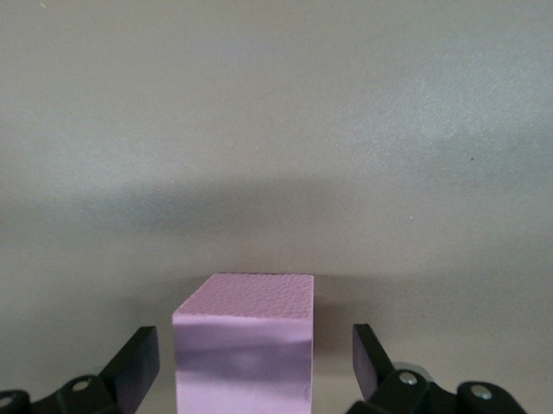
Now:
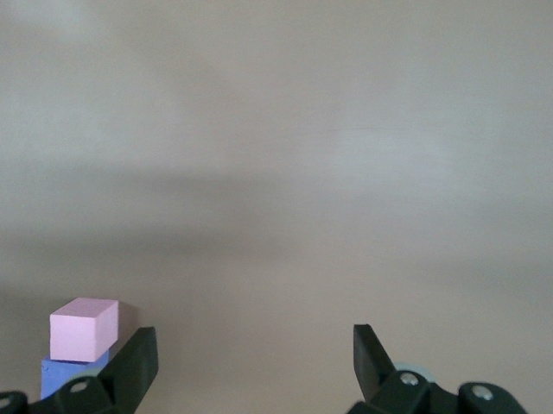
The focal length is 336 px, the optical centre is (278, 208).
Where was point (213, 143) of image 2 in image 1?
[297, 72]
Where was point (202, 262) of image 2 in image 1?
[325, 368]
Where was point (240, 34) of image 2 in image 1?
out of view
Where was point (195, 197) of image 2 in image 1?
[278, 218]
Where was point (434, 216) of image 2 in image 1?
out of view
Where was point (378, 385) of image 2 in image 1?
on the gripper
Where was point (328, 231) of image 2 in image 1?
out of view
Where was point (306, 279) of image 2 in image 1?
out of view
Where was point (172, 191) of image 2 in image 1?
[220, 215]
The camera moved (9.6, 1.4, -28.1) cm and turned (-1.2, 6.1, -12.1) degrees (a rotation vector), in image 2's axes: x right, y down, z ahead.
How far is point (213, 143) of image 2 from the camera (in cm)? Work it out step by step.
In image 1: (297, 72)
Lens distortion: small
Without the rotation = (297, 72) rotated by (1.2, -6.1, 12.1) degrees = (290, 68)
Shift in x = 290 - 213 = 77 px
Pixels from centre = 290 - 278 = 12 px
Depth = (focal length * move right - pixels from centre * move ahead) / shift = (336 * 9.6 - 12 * (-28.1)) / 77 = (3225.6 - (-337.2)) / 77 = 3562.8 / 77 = 46.3 cm
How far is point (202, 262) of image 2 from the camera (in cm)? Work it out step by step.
In image 1: (325, 368)
Lens distortion: small
Without the rotation = (325, 368) rotated by (1.2, -6.1, 12.1) degrees = (256, 361)
Shift in y = 361 - 262 = 99 px
Pixels from centre = 361 - 208 = 153 px
Depth = (focal length * move down - pixels from centre * move ahead) / shift = (336 * 1.4 - 153 * (-28.1)) / 99 = (470.4 - (-4299.3)) / 99 = 4769.7 / 99 = 48.2 cm
